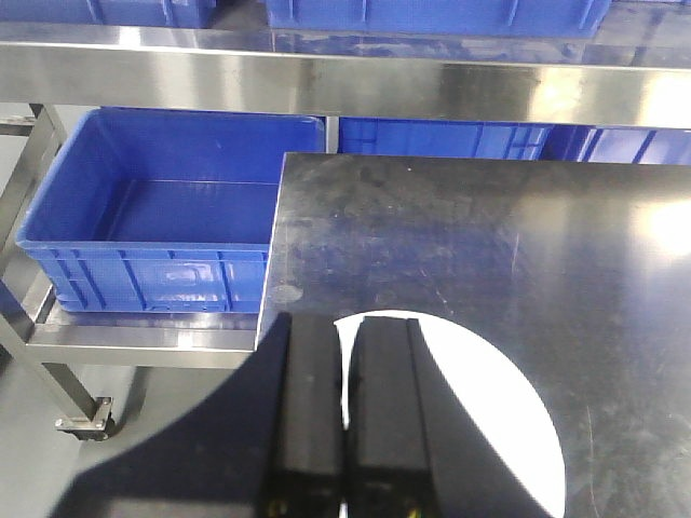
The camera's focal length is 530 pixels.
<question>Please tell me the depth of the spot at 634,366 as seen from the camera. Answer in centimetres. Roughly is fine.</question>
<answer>38cm</answer>
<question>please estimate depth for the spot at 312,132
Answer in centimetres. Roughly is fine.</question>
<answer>100cm</answer>
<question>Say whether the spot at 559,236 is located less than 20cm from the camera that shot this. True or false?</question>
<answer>false</answer>
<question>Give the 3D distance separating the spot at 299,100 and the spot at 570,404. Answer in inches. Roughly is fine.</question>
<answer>13in</answer>
